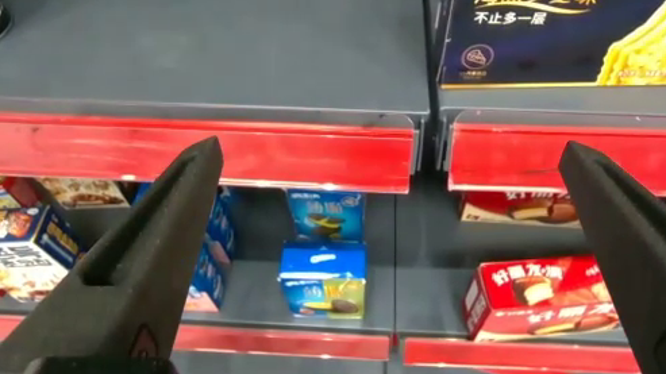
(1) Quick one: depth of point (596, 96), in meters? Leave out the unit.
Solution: 0.233
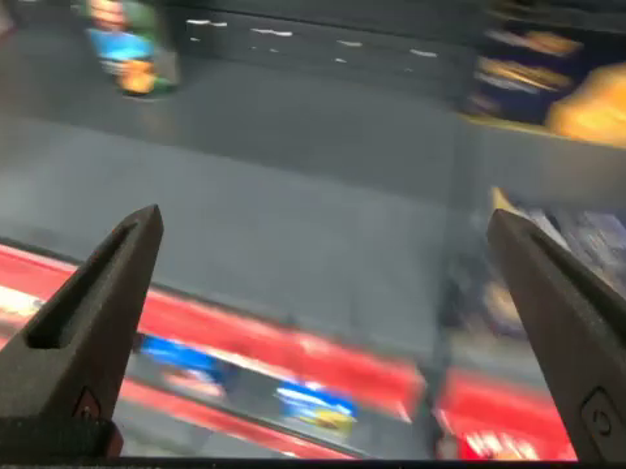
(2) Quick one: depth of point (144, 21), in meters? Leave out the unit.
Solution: 0.403
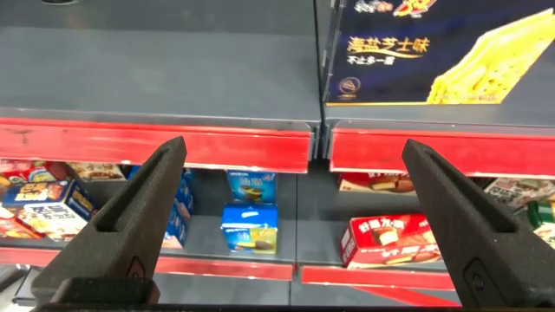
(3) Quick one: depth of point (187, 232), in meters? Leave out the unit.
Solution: 0.573
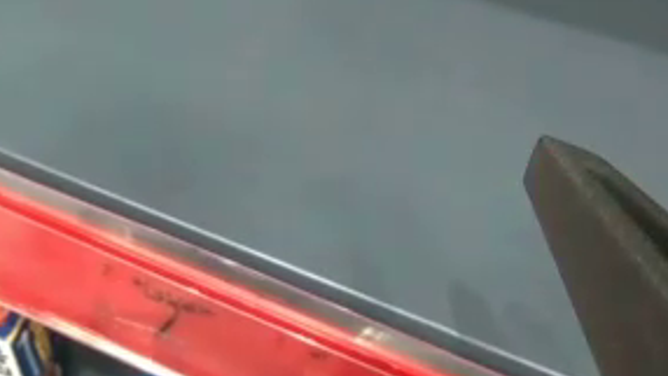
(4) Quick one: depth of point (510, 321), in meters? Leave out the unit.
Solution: 0.206
